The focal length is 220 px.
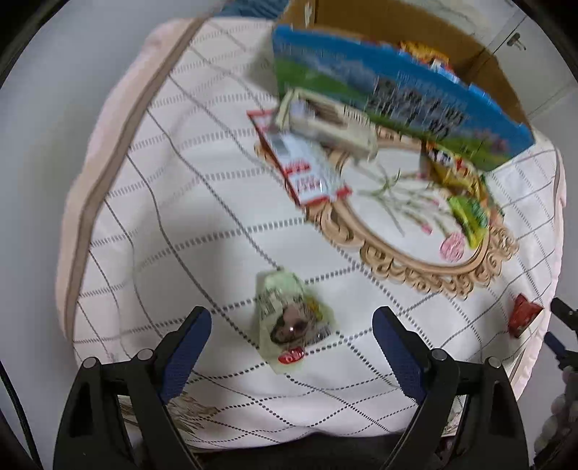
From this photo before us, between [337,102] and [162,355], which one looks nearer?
[162,355]

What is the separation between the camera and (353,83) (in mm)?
163

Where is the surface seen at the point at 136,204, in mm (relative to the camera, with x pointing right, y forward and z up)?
(-164, 193, 40)

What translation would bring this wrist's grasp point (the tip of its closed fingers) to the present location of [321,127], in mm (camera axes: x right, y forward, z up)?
(30, 51, 140)

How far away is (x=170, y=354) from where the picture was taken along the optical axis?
0.213 ft

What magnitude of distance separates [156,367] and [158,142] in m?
0.233

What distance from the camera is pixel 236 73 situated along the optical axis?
0.199 meters

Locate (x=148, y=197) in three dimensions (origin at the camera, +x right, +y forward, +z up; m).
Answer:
(-0.142, 0.187, 0.045)

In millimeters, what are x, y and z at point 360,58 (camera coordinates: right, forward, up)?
(61, 133, 157)

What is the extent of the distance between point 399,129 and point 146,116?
302 millimetres

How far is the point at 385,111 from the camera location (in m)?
0.186

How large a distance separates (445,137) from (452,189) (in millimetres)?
63

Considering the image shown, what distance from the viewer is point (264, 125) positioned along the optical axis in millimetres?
195

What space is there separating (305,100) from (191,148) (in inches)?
4.75

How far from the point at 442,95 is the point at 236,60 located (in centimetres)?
23.7

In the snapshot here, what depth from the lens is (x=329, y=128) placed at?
0.183m

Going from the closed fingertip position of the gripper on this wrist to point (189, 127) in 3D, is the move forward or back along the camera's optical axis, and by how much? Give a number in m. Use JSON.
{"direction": "forward", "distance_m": 0.061}

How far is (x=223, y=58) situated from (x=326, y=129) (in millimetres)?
178

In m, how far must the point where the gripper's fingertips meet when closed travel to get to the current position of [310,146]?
0.142

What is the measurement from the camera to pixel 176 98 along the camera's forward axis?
0.200 m

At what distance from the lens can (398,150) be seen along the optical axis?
0.682ft

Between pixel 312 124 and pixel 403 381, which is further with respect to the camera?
pixel 312 124

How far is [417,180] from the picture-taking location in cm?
20.6

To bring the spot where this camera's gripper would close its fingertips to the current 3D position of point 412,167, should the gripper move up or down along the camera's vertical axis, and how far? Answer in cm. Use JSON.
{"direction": "up", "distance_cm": 11.8}

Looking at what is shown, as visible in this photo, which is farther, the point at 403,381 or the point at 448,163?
the point at 448,163
